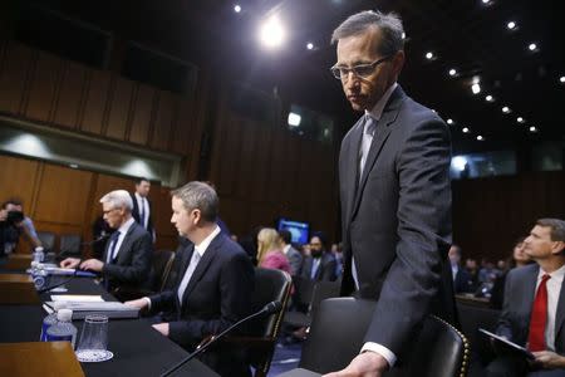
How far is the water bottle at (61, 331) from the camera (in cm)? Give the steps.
Edges: (71, 310), (71, 346)
Real size ≈ 10.2 cm
Size in the image = 346 − 310 = 36 px
Focal length ≈ 390 px
Depth = focal length × real size / size in the image = 390 × 10.2 / 36 = 110.5 cm
